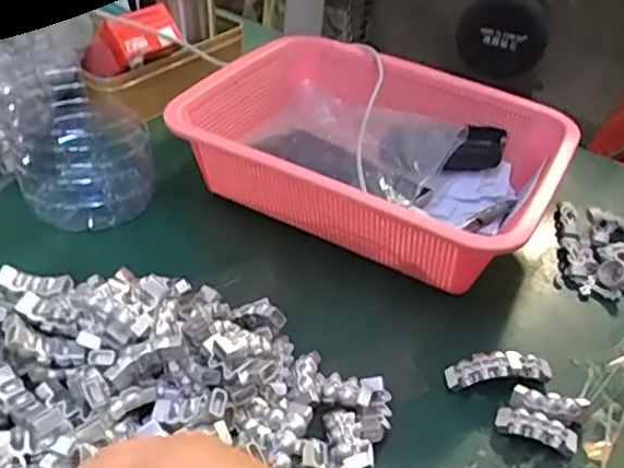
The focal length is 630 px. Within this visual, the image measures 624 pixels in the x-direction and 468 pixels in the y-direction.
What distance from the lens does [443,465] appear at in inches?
14.76

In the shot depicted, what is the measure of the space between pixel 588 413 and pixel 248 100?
15.19 inches

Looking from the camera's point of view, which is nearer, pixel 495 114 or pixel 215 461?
pixel 215 461

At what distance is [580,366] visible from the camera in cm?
43.4

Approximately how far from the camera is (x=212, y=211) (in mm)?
543

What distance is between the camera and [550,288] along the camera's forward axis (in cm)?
48.7

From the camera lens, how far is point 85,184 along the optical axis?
51.5 centimetres

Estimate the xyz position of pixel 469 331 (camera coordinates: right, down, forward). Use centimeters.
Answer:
(11.5, 7.1, 45.7)

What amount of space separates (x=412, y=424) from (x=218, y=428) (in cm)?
12.2

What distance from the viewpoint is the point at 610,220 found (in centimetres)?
53.1

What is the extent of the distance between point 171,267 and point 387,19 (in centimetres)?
41.8

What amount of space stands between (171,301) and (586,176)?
1.355 ft

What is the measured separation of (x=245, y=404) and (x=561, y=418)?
195 mm

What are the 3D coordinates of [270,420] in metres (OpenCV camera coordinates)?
(-0.024, 0.110, 0.373)

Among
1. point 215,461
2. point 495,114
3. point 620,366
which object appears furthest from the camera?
point 495,114

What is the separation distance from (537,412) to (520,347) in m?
0.070

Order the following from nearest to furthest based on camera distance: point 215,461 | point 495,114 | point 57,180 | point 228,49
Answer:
1. point 215,461
2. point 57,180
3. point 495,114
4. point 228,49

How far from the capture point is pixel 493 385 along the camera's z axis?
1.344 ft

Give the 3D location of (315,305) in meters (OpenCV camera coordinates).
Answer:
(0.002, 0.052, 0.461)

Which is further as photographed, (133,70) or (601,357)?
(133,70)

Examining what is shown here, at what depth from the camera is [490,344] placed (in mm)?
452

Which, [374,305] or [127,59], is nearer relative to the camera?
[374,305]

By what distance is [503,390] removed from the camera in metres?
0.405
